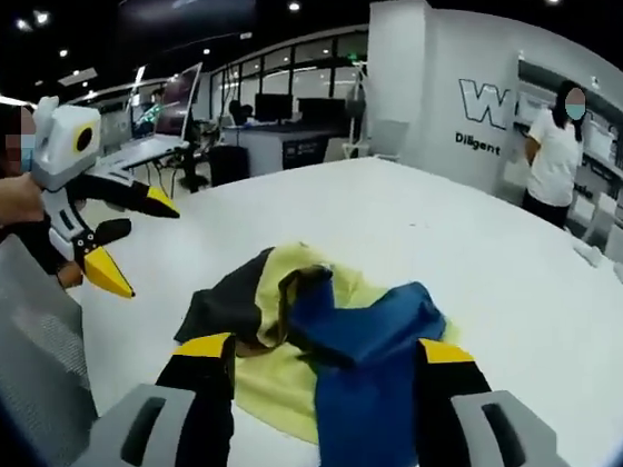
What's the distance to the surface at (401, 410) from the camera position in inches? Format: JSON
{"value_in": 5.4}
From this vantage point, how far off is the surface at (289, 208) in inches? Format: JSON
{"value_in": 20.0}
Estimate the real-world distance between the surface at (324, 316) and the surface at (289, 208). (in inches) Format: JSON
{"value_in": 13.2}
